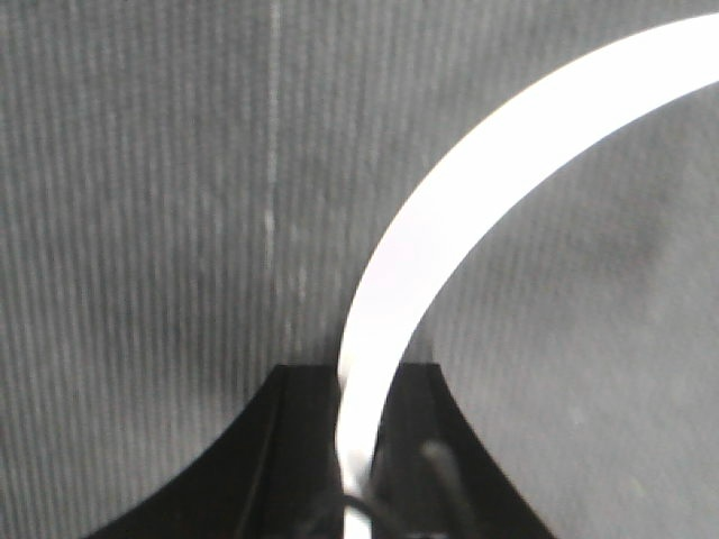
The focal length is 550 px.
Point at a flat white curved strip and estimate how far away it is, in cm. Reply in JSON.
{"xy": [449, 226], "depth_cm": 9.5}
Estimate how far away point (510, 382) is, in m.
0.123
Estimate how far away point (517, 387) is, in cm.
12.3
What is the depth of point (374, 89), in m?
0.099
